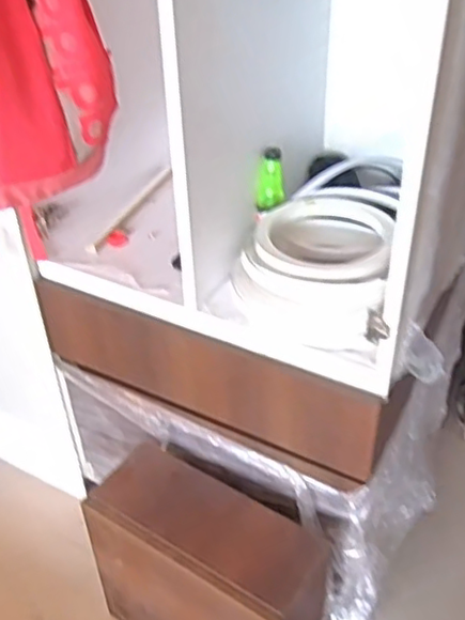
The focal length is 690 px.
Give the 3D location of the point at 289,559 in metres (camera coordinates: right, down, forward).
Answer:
(0.097, 0.431, 1.183)

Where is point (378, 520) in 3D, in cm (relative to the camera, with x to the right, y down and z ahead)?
(26.8, 38.5, 125.9)

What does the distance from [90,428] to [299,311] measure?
2.236 ft

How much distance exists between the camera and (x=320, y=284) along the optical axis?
1131 mm

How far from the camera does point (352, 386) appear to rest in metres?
1.106

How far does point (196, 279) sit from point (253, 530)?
456 mm

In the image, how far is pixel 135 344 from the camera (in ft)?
4.306

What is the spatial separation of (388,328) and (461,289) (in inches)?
17.96

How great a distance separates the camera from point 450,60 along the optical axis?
812 mm

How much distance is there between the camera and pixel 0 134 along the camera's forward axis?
0.956m

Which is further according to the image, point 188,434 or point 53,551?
point 53,551

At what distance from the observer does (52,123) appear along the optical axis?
99.8 cm

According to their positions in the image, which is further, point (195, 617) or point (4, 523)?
point (4, 523)

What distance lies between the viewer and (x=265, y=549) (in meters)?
1.195

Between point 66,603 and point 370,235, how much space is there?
42.56 inches

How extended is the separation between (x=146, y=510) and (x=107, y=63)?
767 millimetres

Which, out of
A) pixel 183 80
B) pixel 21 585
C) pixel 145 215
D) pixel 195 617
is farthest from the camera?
pixel 21 585

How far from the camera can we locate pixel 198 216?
1100 millimetres

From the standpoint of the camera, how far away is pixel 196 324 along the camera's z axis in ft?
3.978

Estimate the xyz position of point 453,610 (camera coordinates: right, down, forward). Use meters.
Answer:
(0.459, 0.625, 1.427)

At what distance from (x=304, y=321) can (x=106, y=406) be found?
515mm

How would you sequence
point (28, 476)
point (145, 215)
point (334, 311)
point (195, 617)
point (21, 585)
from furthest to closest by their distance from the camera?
point (28, 476) → point (21, 585) → point (145, 215) → point (195, 617) → point (334, 311)

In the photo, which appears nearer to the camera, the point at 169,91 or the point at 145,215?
the point at 169,91
